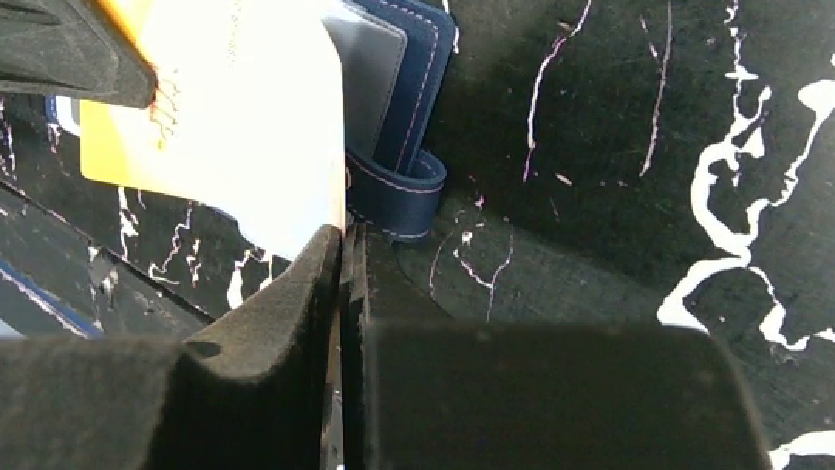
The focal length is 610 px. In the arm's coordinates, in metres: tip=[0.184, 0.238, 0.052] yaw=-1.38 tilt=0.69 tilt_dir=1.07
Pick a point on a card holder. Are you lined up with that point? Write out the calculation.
Card holder: at (396, 177)
Going straight down, the gripper lands at: (395, 192)
Gap right in the picture ~ 0.000 m
Gap up in the picture ~ 0.003 m
Picture right, in the arm's axes = (cos(yaw), sin(yaw)) = (cos(-1.38), sin(-1.38)) = (0.190, -0.982)
Picture up, in the arm's axes = (-sin(yaw), cos(yaw)) = (0.982, 0.190)
Move = gap right * picture right + gap up * picture up = 0.000 * (0.190, -0.982) + 0.003 * (0.982, 0.190) = (0.003, 0.001) m
New position = tip + move = (0.184, 0.238) + (0.003, 0.001) = (0.187, 0.239) m
Distance to move = sqrt(0.003**2 + 0.001**2) = 0.003 m
Lined up (within 0.02 m)? 0.003 < 0.02, so yes
